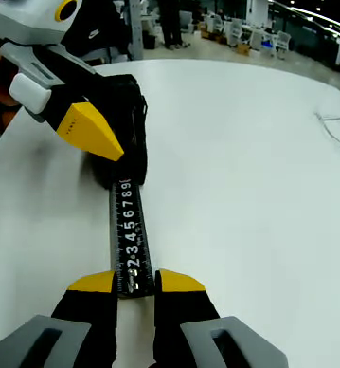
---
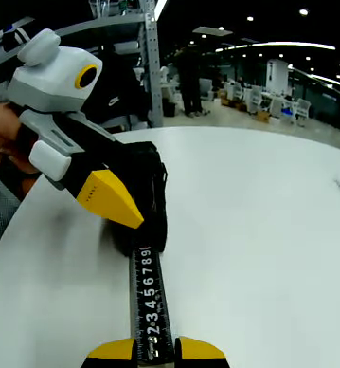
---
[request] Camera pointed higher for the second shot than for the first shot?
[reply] Yes.
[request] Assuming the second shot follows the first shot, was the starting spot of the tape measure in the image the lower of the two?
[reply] No.
